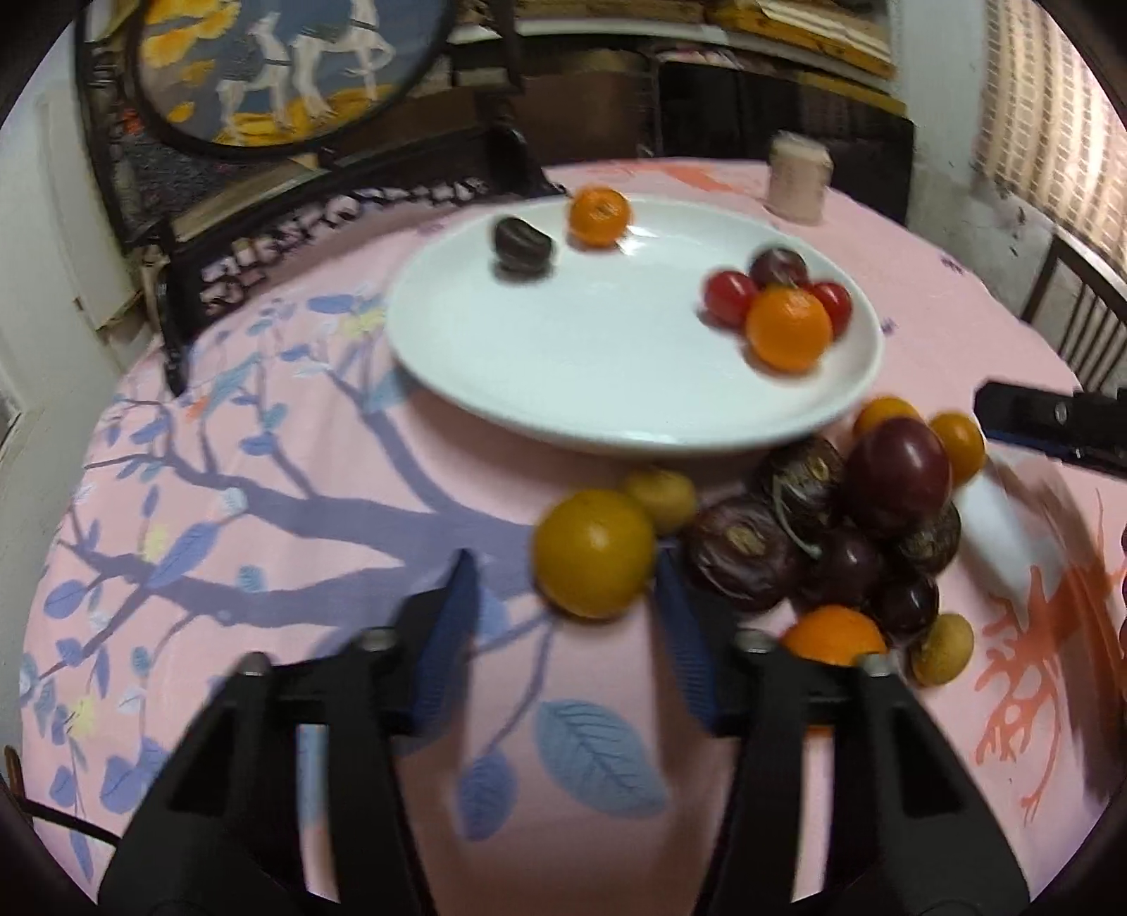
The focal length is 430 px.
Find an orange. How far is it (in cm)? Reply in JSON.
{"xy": [596, 545], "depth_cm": 11.1}
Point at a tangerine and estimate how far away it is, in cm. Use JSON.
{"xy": [600, 211], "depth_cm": 26.1}
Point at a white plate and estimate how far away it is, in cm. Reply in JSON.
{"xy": [600, 354], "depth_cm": 20.1}
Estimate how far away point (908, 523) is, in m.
0.10
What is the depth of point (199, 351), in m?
0.27
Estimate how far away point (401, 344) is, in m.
0.17
